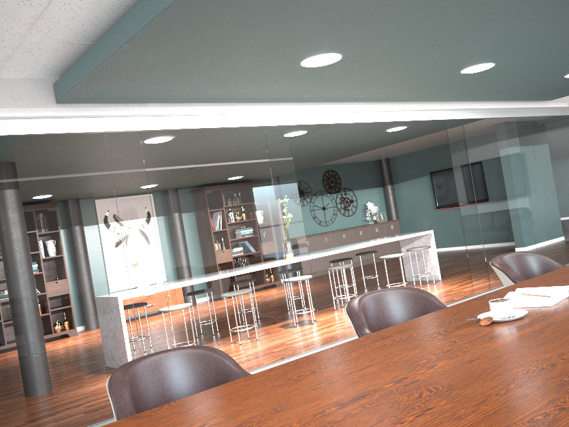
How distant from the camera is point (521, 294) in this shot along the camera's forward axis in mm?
2009

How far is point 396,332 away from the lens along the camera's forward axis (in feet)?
6.14

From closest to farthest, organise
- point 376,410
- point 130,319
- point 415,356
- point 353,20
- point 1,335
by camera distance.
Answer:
point 376,410 → point 415,356 → point 353,20 → point 1,335 → point 130,319

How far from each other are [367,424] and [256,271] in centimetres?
340

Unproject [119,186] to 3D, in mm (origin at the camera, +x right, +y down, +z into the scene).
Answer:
(-1070, -176, 3931)

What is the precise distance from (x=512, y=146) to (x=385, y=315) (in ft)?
16.1

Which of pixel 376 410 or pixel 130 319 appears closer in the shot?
pixel 376 410

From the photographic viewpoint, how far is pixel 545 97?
6.77 metres

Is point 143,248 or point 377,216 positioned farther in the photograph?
point 377,216

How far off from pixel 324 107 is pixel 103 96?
6.42 ft

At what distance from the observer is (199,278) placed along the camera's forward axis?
420 cm

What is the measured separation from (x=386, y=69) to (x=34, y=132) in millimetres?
2303

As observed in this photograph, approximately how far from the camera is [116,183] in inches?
154

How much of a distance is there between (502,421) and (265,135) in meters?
3.84

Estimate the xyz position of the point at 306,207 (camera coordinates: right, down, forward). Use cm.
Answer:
(46, -13, 1243)

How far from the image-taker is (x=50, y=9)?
267cm

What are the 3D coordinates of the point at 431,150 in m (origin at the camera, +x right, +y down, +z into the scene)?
(3.14, -1.33, 12.84)

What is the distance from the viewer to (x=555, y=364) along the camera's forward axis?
1274mm

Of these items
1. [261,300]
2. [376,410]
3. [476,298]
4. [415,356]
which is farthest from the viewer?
[261,300]

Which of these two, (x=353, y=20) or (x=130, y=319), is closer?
(x=353, y=20)

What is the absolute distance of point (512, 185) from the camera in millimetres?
6635

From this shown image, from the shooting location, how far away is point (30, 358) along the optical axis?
137 inches

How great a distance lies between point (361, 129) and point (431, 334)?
5327 mm
